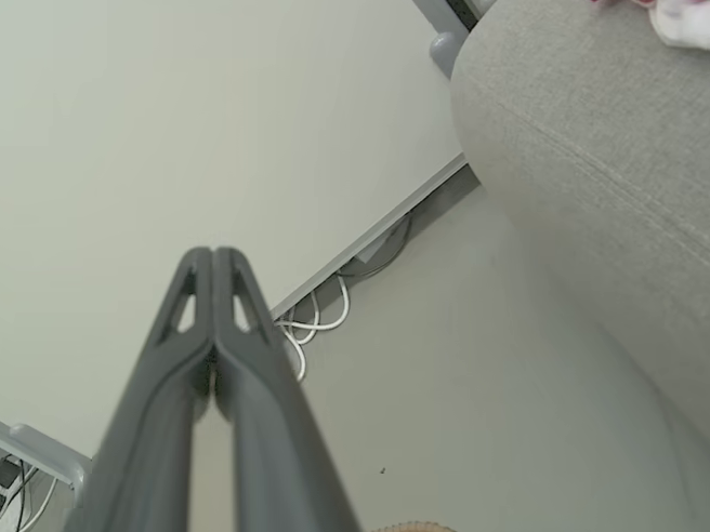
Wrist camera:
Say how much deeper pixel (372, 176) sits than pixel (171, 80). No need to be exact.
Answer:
165 millimeters.
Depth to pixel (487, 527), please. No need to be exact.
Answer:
584 millimeters.
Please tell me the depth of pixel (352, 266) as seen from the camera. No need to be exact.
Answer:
962 millimeters.
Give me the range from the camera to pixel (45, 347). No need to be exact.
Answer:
810 millimeters.
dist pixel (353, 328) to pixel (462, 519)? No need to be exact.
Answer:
340 millimeters.
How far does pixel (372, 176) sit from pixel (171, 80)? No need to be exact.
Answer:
326 millimeters.
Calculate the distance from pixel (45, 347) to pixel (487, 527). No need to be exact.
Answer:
690 millimeters.
